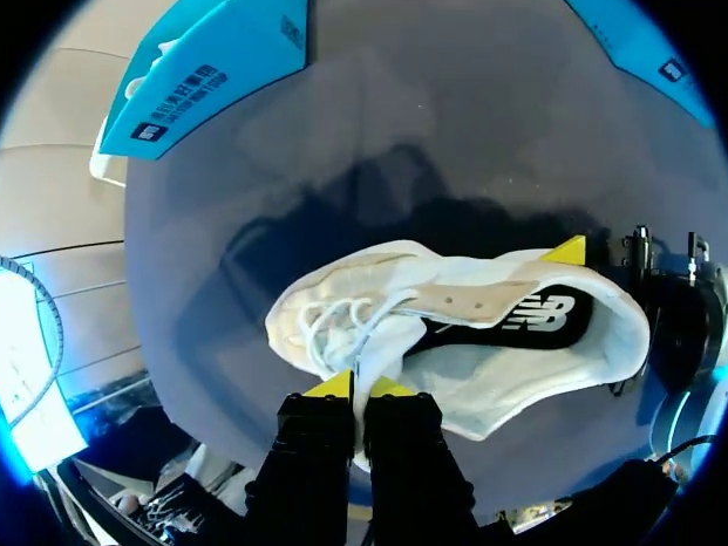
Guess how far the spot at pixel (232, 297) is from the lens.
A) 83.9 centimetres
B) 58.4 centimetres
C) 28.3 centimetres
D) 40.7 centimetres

C

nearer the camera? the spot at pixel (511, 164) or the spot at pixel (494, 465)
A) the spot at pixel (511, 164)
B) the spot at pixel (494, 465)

A

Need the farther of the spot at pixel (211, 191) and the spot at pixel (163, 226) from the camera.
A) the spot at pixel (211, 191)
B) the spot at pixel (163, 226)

B

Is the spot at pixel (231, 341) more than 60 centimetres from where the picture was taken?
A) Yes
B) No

B

